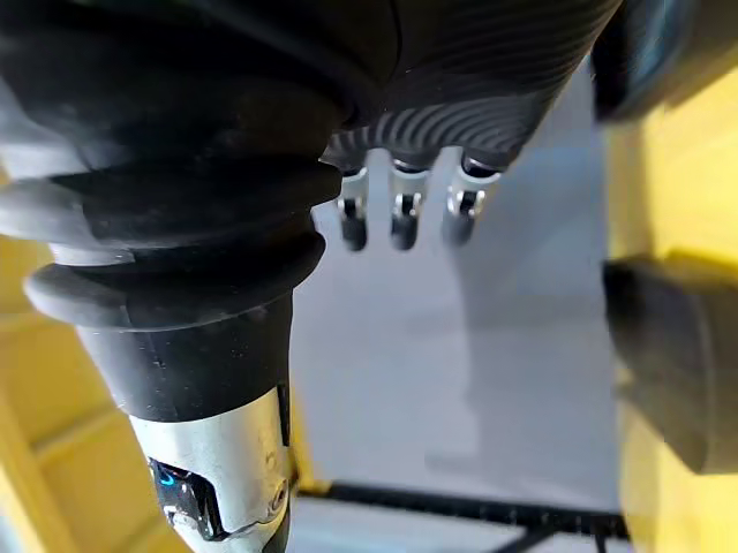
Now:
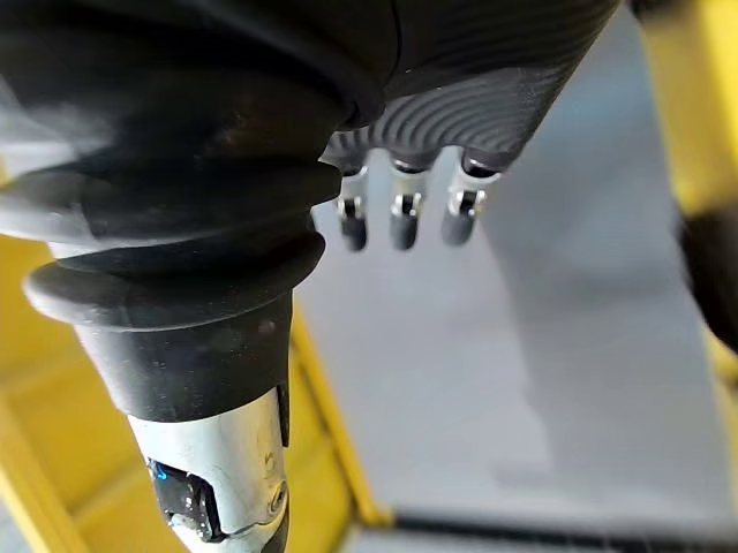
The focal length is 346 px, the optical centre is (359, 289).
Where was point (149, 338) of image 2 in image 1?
on the gripper
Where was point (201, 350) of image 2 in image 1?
on the gripper
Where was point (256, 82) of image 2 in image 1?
on the gripper
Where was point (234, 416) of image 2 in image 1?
on the gripper
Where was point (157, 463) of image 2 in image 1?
on the gripper
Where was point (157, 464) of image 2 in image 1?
on the gripper
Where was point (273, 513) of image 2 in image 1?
on the gripper
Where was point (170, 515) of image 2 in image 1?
on the gripper
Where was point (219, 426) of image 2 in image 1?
on the gripper
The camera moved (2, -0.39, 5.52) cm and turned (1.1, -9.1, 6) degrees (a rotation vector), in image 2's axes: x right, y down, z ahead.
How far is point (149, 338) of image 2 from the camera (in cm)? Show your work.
Same point in image 1: it moves with the camera, so can't triangulate
Depth ≈ 6.2 cm
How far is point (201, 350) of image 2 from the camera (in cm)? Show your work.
Same point in image 1: it moves with the camera, so can't triangulate
Depth ≈ 6.5 cm
